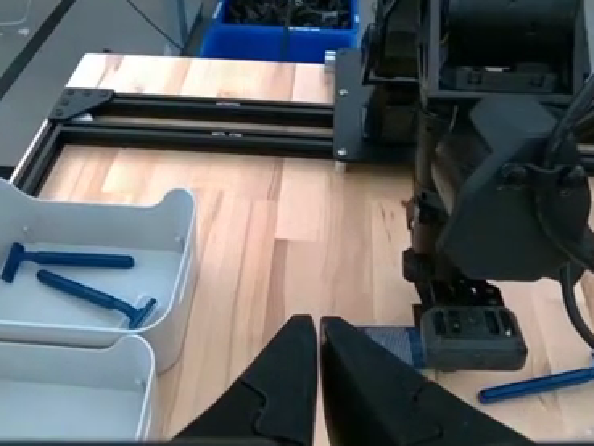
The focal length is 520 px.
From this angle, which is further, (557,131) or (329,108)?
(329,108)

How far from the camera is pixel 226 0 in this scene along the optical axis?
6.865 ft

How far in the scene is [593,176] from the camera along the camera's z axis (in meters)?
0.569

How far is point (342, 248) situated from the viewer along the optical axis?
1.610ft

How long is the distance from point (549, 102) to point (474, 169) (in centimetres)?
5.9

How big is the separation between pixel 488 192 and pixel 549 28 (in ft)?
0.324

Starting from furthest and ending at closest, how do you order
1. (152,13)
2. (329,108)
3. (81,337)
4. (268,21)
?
1. (152,13)
2. (268,21)
3. (329,108)
4. (81,337)

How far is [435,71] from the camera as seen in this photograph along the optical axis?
0.268 meters

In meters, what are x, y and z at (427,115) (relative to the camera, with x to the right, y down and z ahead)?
(0.073, -0.060, 0.301)

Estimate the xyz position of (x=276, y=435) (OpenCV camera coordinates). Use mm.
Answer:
(-2, 25, 59)

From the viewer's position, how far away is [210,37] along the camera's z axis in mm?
1954

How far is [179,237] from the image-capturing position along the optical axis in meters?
0.458

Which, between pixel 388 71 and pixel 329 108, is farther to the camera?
pixel 329 108

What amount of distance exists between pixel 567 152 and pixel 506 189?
2.8 cm

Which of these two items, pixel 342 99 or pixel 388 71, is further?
pixel 342 99

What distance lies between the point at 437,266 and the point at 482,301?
36 millimetres

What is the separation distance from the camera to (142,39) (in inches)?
91.47

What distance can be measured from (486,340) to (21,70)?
7.677 ft

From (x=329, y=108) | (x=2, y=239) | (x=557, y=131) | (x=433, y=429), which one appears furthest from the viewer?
(x=329, y=108)

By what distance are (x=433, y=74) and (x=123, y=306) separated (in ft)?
0.968

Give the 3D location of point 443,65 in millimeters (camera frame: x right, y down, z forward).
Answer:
(74, -80, 275)

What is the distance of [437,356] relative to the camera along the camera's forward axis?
11.68 inches

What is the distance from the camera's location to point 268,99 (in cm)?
63.8
